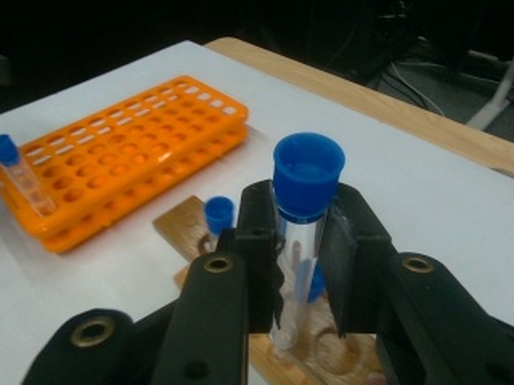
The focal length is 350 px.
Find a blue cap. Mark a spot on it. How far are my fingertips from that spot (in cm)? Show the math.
Where the fingertips would meet: at (290, 212), depth: about 11.2 cm
Blue cap: at (307, 154), depth: about 7.0 cm
Ahead = object depth - fingertip depth = 7.0 - 11.2 = -4.2 cm
Right of the fingertips: about 0.0 cm
Down from the fingertips: about -1.4 cm
Straight-line distance = sqrt(ahead^2 + right^2 + down^2) = sqrt((-4.2)^2 + 0.0^2 + (-1.4)^2) = 4.4 cm
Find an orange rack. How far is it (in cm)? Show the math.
Position in the image: (108, 161)
Edge pixels: (13, 213), (236, 102)
Span in the image = sqrt((236 - 13)^2 + (213 - 102)^2) = 249 px
Real span: about 23.9 cm
Depth = focal length * real span / span in the image = 350 * 23.9 / 249 = 33.6 cm
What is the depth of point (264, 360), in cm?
23.3
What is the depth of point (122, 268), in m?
0.303
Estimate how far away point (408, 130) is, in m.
0.468
